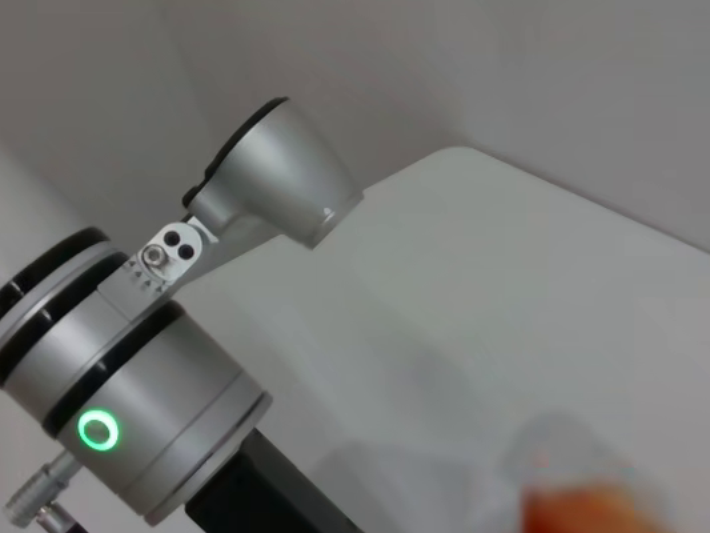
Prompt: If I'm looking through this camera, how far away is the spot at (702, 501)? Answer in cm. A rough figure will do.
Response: Around 38cm.

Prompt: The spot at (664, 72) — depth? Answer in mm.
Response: Its depth is about 471mm.

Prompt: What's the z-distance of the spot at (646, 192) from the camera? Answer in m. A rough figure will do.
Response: The depth is 0.54m.

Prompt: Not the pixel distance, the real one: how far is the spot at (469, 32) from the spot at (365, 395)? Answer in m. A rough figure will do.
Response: ~0.30m

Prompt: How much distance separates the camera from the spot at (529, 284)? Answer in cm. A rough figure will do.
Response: Around 55cm.

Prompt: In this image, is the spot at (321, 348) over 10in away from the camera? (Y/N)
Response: Y

